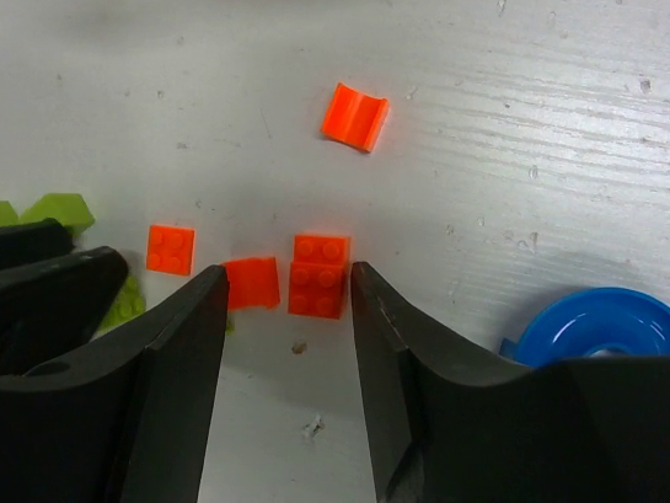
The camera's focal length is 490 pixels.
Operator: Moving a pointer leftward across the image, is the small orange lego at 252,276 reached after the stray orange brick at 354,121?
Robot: yes
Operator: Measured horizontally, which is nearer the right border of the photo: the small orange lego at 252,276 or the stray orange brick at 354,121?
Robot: the stray orange brick
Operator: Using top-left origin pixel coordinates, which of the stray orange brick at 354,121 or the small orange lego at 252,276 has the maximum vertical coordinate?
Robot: the small orange lego
